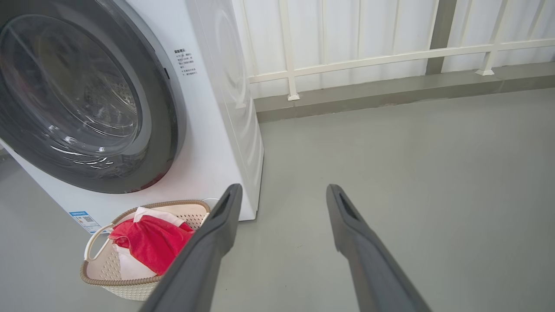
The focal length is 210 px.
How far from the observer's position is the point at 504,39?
120.2 cm

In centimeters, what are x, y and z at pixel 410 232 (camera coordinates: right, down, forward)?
(39.1, 17.1, 61.5)

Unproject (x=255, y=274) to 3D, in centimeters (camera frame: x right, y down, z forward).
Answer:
(-5.9, 27.8, 58.9)

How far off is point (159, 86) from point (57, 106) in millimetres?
360

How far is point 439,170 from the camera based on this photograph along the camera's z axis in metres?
0.81

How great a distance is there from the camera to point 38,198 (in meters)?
1.10

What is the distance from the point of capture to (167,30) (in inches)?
15.50

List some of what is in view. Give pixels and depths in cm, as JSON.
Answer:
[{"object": "cream basket", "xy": [109, 281], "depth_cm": 46.1}, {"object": "white railing", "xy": [392, 58], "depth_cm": 133.2}, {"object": "washing machine", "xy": [216, 143], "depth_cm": 54.0}, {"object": "low kerb", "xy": [390, 93], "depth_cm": 128.5}]

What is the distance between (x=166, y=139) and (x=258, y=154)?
468 mm

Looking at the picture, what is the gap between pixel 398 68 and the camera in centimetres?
145.7

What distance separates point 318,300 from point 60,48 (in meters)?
0.81

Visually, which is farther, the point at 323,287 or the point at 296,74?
the point at 296,74

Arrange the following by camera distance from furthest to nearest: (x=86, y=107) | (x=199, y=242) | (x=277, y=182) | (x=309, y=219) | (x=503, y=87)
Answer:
1. (x=503, y=87)
2. (x=277, y=182)
3. (x=309, y=219)
4. (x=86, y=107)
5. (x=199, y=242)

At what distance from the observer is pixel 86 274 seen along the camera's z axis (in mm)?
502

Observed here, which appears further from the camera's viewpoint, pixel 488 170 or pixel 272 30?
pixel 272 30

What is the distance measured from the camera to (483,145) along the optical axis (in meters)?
0.88

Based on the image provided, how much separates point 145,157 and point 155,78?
206 mm

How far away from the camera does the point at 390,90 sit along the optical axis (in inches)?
51.91
